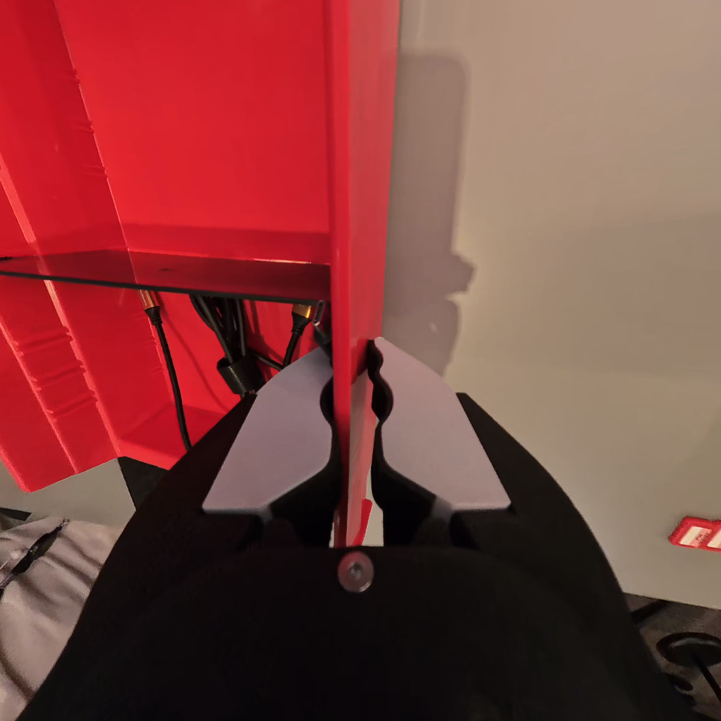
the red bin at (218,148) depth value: 160 millimeters.
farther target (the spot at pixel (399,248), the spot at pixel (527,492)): The spot at pixel (399,248).
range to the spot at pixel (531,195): 167 millimeters.
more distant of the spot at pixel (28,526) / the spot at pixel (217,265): The spot at pixel (28,526).
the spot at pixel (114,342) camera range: 209 millimeters.
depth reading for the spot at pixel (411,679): 40 millimeters.
